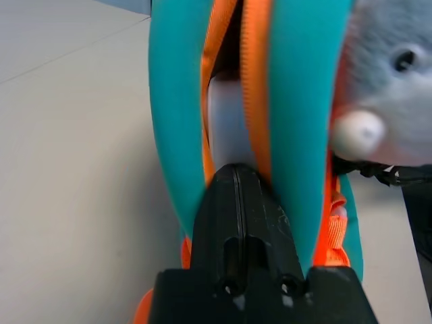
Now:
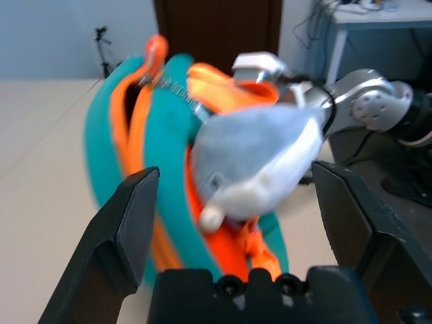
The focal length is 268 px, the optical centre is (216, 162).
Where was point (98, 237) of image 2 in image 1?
on the gripper
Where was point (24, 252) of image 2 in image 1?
[17, 162]
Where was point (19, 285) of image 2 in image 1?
[0, 197]
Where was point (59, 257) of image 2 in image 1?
[57, 180]
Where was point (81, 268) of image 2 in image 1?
on the gripper
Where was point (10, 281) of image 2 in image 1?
out of view
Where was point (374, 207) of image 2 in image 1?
on the gripper
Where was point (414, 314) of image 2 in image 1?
on the gripper
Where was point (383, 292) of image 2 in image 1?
on the gripper
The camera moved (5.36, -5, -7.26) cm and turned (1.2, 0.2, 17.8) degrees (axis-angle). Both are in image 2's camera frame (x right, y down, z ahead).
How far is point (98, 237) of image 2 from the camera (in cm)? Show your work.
In image 1: it moves with the camera, so can't triangulate
Depth ≈ 7.7 cm
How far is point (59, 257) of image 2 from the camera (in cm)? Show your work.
In image 1: (57, 180)
Lens distortion: small
With the camera's turn undone = (57, 180) rotated by (-1.2, -0.2, -17.8) degrees = (69, 234)
Parallax in y = 234 − 257 = -23 px
Pixels from centre = 234 − 162 = 72 px
Depth = (focal length × move down − pixels from centre × move ahead) / parallax = (268 × (-5) − 72 × (-7.26)) / (-23) = (-1340 − (-522.72)) / (-23) = -817.28 / (-23) = 35.5 cm
